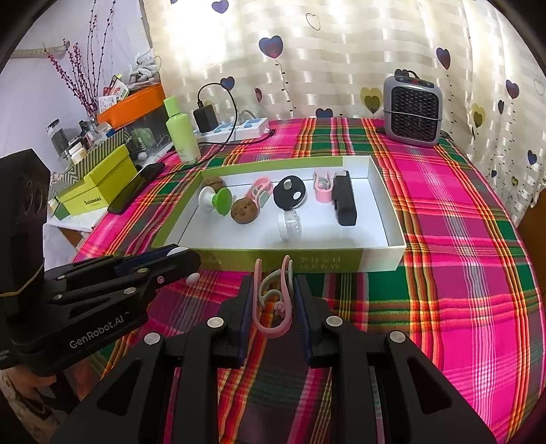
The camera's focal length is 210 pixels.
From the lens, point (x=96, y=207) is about 39.6 cm away.
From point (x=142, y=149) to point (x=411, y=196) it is 70.3 cm.
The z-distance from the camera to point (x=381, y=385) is 5.5 cm.
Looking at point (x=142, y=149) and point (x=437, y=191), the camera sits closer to point (x=437, y=191).
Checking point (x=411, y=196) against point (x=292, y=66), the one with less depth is point (x=411, y=196).
